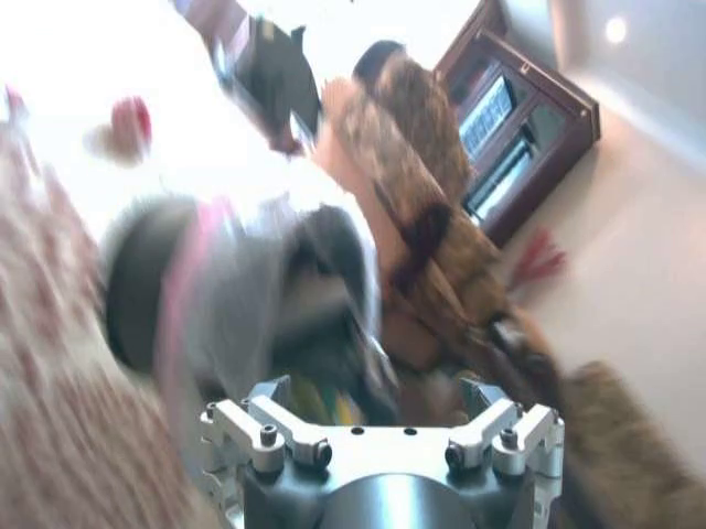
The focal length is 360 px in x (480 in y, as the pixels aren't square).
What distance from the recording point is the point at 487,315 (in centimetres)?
206.9

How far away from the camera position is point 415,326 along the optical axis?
1731 mm

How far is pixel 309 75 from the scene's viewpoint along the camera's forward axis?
9.020ft

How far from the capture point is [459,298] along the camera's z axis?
208.1cm

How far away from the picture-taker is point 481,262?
82.47 inches

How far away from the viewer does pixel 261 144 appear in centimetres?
233.8

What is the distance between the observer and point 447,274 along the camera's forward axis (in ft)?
6.748

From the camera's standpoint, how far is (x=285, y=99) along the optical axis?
9.064ft

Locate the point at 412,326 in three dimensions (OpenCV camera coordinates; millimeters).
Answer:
(270, 210, 1726)

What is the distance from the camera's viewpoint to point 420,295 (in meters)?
1.653

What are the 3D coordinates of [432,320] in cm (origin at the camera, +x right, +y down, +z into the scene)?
(37.2, 18.7, 173.2)
